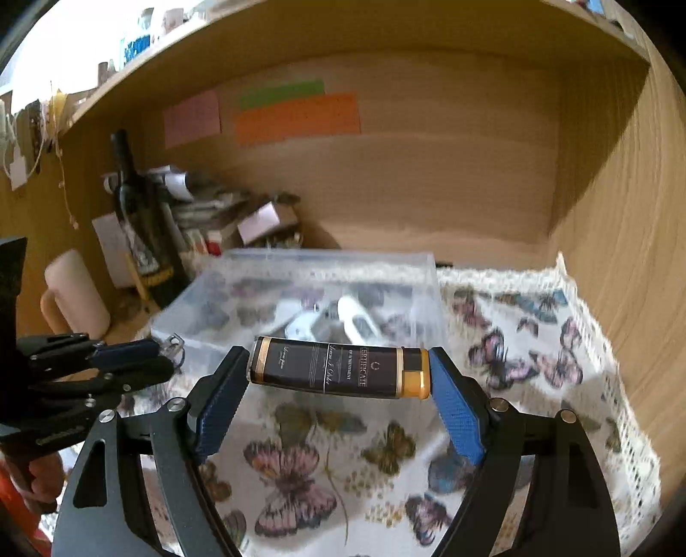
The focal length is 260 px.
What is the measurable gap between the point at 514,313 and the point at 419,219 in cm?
20.2

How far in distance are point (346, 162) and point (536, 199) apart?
30.7 cm

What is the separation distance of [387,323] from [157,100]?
54.1 cm

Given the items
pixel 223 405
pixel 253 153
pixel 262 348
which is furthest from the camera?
pixel 253 153

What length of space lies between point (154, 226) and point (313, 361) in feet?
1.115

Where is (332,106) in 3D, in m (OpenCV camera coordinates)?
(-0.006, -0.256, 0.319)

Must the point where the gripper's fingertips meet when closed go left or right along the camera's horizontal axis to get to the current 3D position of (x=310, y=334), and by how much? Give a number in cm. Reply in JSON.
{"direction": "left", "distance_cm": 2.5}

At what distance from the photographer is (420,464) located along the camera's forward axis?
159 millimetres

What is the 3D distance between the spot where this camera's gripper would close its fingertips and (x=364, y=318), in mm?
149

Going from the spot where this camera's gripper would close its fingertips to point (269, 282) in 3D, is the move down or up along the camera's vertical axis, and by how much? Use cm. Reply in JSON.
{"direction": "up", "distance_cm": 3.9}

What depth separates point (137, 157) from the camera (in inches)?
16.39

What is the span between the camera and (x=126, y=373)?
11.3 cm

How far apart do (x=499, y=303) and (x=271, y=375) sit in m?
0.307

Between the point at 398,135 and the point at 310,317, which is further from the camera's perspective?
the point at 398,135

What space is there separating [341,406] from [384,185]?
1.010ft

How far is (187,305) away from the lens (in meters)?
0.251

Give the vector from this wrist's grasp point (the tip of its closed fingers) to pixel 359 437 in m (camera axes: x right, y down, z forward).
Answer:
(0.017, 0.086, 0.056)

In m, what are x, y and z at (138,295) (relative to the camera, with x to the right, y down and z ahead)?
(-0.379, 0.023, 0.405)

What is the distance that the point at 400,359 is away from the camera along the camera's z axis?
0.350ft

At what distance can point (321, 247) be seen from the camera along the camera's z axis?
0.456 m

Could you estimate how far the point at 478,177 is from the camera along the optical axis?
0.325 m

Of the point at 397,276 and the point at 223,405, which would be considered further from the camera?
the point at 397,276

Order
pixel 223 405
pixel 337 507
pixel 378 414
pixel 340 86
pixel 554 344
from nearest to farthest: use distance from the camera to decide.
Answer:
1. pixel 223 405
2. pixel 337 507
3. pixel 378 414
4. pixel 554 344
5. pixel 340 86

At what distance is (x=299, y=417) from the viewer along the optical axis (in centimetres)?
20.3

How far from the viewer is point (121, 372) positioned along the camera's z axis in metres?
0.111

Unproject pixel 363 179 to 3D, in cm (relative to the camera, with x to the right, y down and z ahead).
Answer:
(4.1, -15.7, 37.6)
